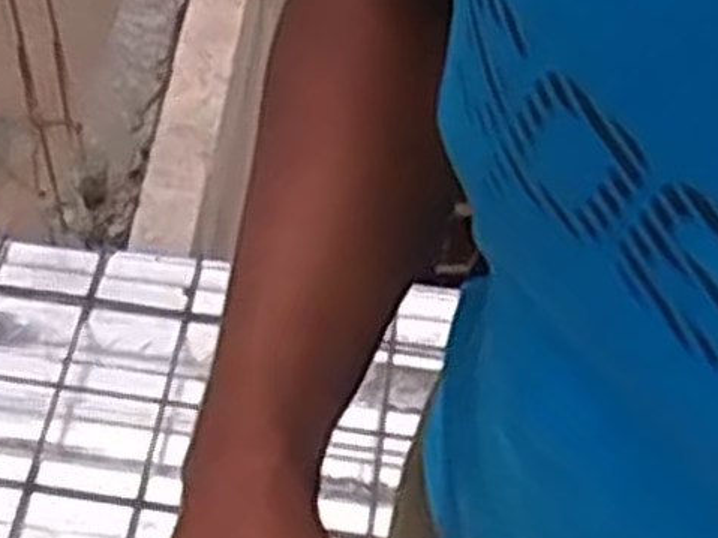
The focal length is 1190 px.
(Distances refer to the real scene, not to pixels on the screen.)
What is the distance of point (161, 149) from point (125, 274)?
1.144 feet

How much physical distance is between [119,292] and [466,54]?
1559mm

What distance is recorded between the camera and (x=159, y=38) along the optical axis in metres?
2.684

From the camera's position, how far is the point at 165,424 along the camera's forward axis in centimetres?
169.0

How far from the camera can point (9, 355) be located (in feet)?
5.744

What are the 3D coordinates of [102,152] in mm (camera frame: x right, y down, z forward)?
(-511, -233, 2334)

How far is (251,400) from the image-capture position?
1.358ft

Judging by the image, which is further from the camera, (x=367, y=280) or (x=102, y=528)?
(x=102, y=528)

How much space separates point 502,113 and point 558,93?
0.024 m

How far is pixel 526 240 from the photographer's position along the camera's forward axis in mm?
313

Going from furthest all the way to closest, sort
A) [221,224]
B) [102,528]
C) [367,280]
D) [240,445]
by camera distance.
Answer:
[221,224]
[102,528]
[367,280]
[240,445]

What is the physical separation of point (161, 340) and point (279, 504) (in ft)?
4.643

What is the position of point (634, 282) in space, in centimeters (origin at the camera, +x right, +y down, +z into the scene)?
(6.5, 0.3, 28.6)

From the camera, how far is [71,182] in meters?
2.129

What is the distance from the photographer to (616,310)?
0.296 metres

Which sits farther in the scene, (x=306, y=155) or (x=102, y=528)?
(x=102, y=528)

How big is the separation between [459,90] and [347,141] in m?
0.132

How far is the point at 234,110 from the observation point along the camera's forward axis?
2.230 metres

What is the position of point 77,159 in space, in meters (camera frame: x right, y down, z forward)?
(-0.512, -0.199, 2.123)

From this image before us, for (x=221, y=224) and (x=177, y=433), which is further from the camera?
(x=221, y=224)

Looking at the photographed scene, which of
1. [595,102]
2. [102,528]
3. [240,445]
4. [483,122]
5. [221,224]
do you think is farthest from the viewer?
[221,224]

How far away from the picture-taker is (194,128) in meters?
2.129

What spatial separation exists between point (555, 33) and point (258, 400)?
0.188m
